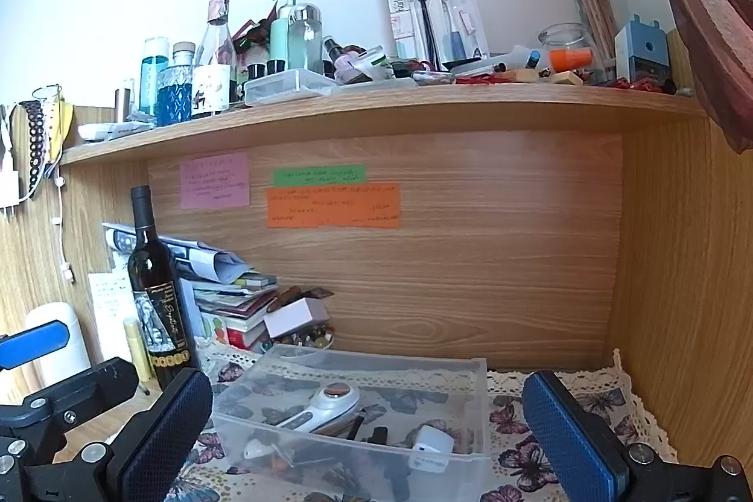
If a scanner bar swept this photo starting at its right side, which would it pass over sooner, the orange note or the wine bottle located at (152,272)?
the orange note
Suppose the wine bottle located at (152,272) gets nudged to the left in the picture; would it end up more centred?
no
